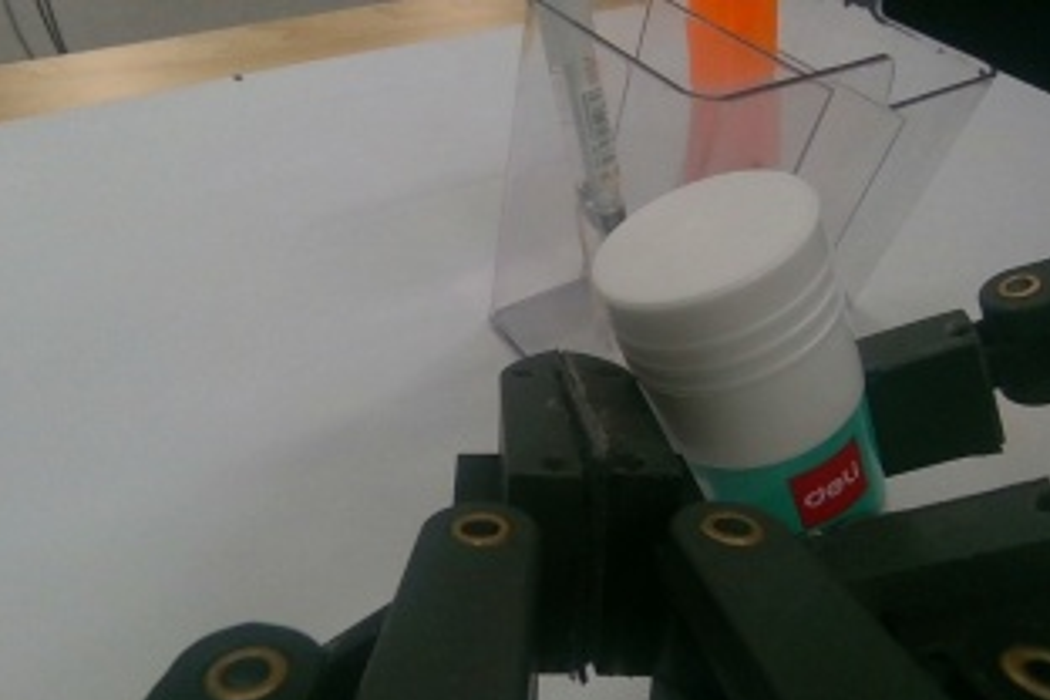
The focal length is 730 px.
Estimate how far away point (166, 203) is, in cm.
27.3
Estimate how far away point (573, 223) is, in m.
0.20
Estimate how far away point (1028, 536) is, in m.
0.07
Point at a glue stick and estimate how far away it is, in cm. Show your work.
Location: (755, 344)
Opposite edges: (641, 385), (849, 329)
Span in pixels = √((849 − 641)² + (385 − 329)²) = 215 px
Physical span ≈ 2.4 cm
Distance from the camera = focal length × physical span / span in pixels = 730 × 2.4 / 215 = 8.1 cm
